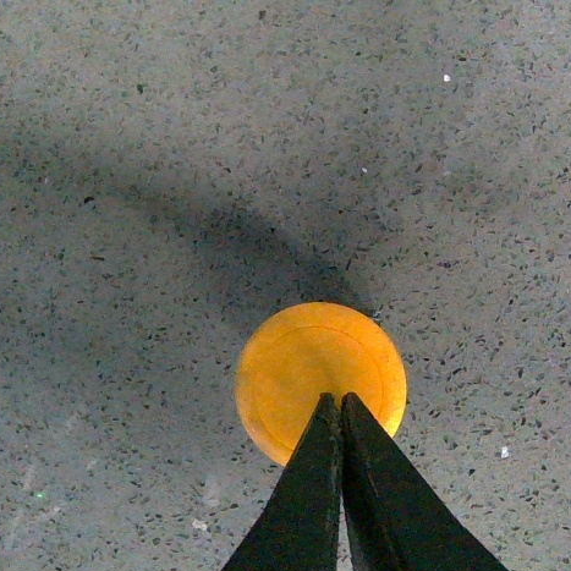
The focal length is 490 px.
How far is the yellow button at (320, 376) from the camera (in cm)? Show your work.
Real size ≈ 3.6 cm
Endpoints: (236, 399), (399, 355)
Size in pixels = √((399 − 236)² + (399 − 355)²) = 169 px
Distance from the camera = focal length × real size ÷ size in pixels = 490 × 3.6 ÷ 169 = 10.4 cm
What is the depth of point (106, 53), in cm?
18.9
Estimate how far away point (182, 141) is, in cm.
18.3
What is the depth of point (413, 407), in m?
0.167
